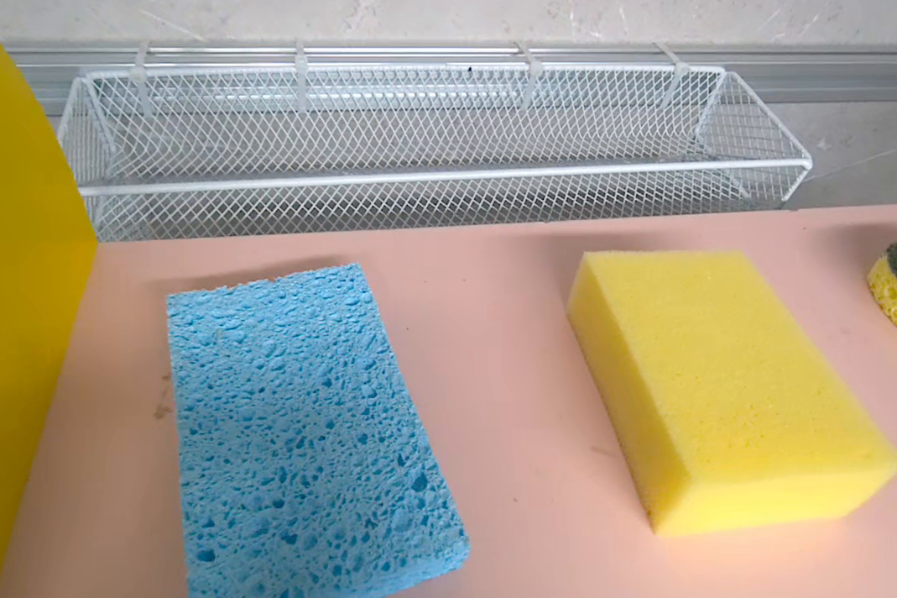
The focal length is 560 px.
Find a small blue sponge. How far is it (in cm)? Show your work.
Pixel: (322, 520)
Opposite edges: (180, 479), (412, 401)
Apparent size = sqrt((412 - 180)^2 + (479 - 401)^2) = 245 px
Actual size: about 7.2 cm
Distance = focal length * actual size / apparent size = 560 * 7.2 / 245 = 16.5 cm
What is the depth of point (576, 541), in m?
0.174
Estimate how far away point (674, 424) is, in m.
0.170
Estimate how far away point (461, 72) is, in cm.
36.7
